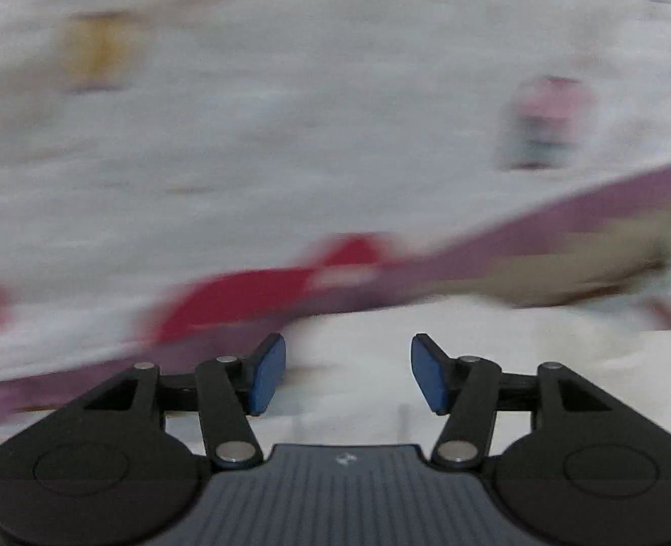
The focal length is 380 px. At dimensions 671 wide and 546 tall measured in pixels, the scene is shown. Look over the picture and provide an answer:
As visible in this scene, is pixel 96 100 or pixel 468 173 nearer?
pixel 96 100

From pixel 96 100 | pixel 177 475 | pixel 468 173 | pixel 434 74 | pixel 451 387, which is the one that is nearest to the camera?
pixel 177 475

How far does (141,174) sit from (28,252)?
0.10 meters

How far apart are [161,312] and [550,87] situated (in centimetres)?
31.4

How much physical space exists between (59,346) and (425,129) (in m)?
0.30

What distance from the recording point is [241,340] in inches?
10.51

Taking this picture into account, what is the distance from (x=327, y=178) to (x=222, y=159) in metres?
0.06

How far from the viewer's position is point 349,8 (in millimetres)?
160

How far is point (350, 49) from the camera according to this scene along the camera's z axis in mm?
174

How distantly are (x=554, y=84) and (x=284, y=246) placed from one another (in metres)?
0.22

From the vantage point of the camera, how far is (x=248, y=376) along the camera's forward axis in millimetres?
108

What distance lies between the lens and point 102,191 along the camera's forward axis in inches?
7.21

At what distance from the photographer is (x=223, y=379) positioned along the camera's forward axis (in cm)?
9.6

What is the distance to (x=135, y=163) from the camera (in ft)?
0.59

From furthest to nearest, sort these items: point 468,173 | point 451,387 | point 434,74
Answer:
point 468,173, point 434,74, point 451,387

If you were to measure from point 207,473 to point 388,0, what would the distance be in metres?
0.21

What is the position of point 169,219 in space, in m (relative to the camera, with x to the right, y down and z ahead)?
(-0.097, -0.031, 0.205)

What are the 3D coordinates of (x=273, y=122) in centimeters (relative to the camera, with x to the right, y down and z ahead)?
(-3.4, -8.0, 18.9)

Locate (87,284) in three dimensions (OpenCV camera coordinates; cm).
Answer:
(-16.4, 0.9, 21.1)

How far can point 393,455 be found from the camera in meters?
0.06

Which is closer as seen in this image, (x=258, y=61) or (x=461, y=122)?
(x=258, y=61)

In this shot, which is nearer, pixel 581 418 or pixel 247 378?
pixel 581 418

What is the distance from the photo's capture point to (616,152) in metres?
0.26
